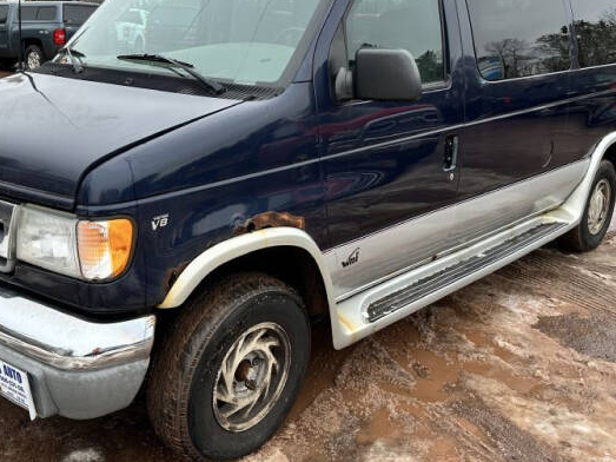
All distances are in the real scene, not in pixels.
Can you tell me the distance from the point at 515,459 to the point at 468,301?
1663 mm

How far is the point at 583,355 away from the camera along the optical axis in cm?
391

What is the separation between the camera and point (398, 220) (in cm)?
330

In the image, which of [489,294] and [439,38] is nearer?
[439,38]

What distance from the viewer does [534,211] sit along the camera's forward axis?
4.70 metres

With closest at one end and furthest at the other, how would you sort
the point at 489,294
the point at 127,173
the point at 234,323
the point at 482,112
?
the point at 127,173 → the point at 234,323 → the point at 482,112 → the point at 489,294

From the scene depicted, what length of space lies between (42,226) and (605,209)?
480cm

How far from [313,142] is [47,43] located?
16.1m

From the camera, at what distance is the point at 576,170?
4972 mm

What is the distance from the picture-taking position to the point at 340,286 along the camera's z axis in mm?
3085

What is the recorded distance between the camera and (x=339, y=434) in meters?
3.05

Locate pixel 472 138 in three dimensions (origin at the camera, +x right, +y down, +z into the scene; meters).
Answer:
(0.89, -0.50, 3.65)

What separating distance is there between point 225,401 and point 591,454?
5.25 feet

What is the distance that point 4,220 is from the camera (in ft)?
7.74

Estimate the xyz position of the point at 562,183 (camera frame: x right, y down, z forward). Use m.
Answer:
(1.80, -0.34, 4.85)

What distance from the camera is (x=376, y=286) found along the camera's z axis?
3340 mm

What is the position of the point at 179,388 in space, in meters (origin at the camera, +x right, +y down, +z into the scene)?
(-0.46, 0.56, 2.44)

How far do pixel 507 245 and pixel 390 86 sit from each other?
1.94m

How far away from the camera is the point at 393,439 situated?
9.97ft

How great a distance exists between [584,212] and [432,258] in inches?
82.5

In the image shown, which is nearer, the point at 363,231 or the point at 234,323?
the point at 234,323

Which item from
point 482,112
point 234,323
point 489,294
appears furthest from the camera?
point 489,294

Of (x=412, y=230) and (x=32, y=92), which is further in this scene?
(x=412, y=230)
